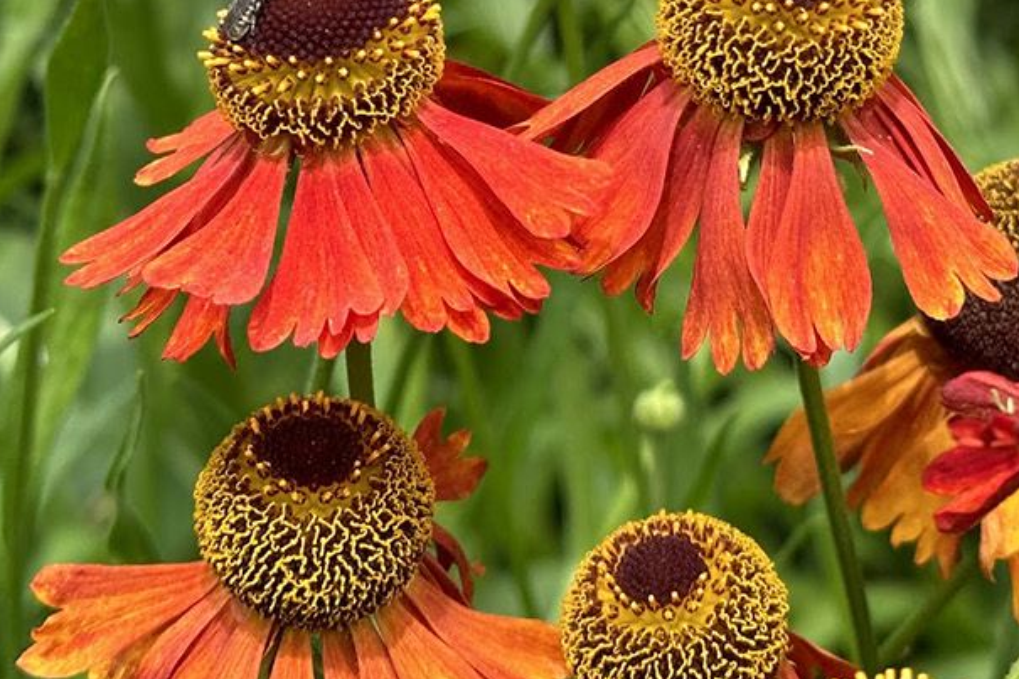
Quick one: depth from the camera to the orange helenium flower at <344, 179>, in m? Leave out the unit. 0.310
